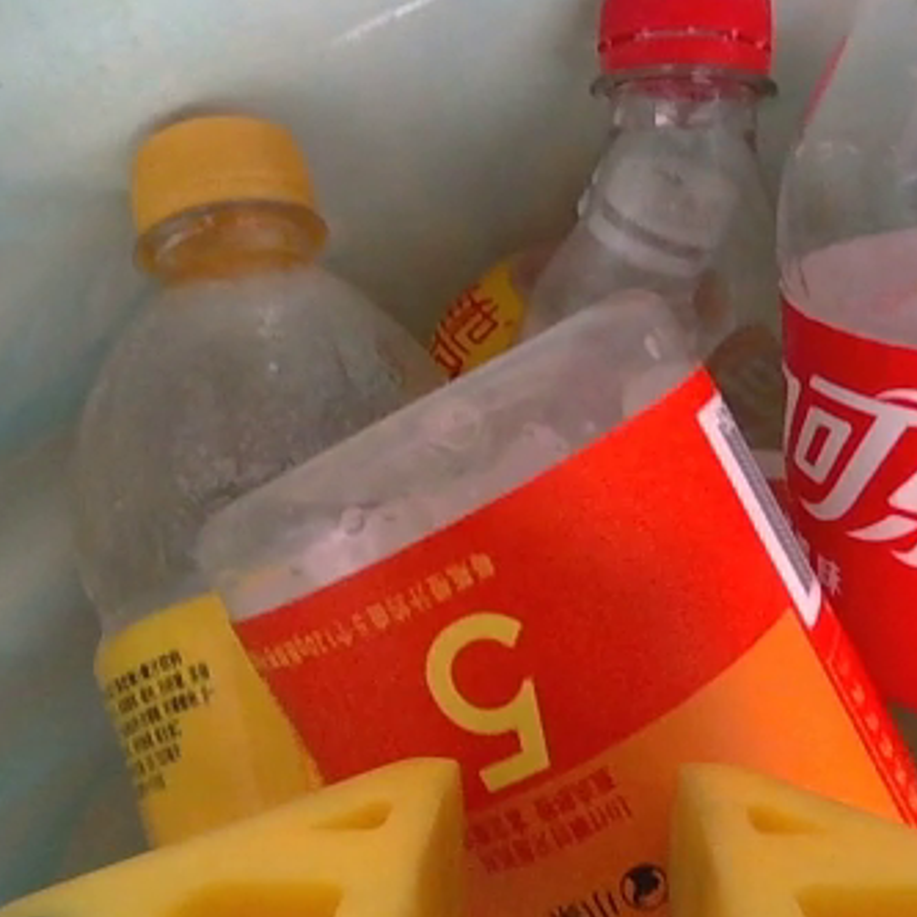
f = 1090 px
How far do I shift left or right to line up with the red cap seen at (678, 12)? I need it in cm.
right by 1.8 cm
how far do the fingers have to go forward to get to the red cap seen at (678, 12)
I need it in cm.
about 12.2 cm
